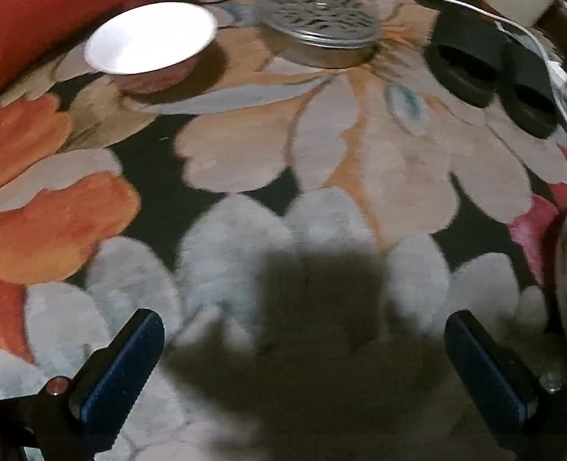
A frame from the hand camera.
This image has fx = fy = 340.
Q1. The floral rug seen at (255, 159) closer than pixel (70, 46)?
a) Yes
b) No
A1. a)

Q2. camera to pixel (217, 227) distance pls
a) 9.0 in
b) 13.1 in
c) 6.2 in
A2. a)

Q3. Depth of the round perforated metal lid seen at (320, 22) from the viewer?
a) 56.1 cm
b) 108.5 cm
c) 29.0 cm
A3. c)

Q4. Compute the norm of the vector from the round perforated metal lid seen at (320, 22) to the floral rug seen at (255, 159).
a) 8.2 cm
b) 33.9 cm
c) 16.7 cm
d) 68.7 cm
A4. c)

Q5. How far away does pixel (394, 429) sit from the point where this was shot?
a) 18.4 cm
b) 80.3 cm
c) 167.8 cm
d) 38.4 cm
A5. a)

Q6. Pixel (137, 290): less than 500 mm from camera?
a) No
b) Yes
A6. b)

